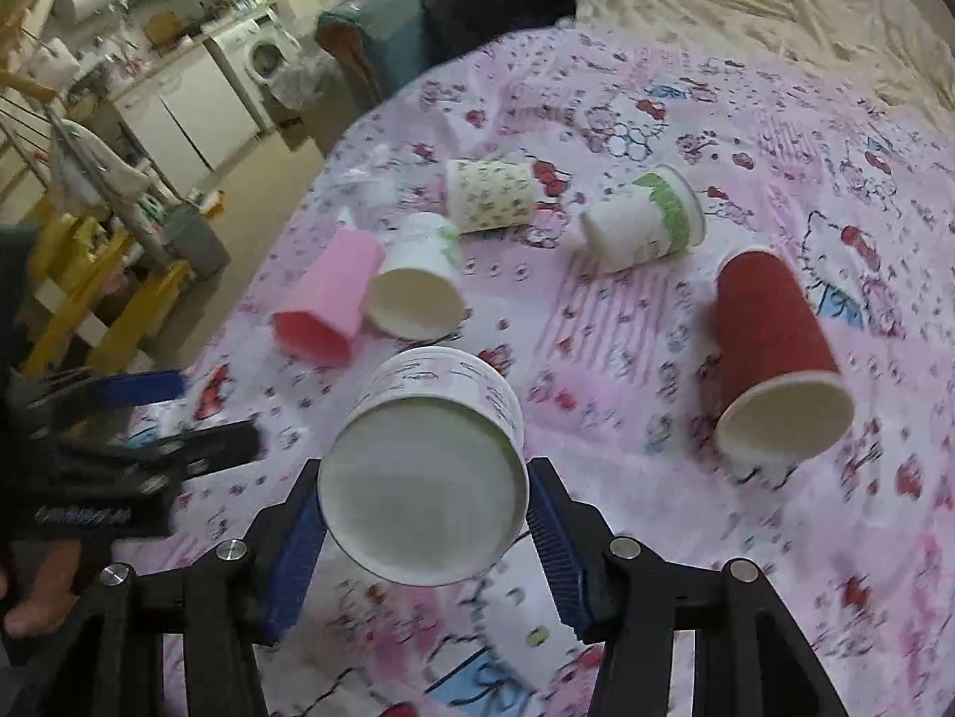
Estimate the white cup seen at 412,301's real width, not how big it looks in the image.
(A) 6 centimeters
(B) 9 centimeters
A
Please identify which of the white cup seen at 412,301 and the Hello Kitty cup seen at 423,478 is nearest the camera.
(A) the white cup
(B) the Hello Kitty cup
B
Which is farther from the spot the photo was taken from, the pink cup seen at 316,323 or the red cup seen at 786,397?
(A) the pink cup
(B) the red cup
A
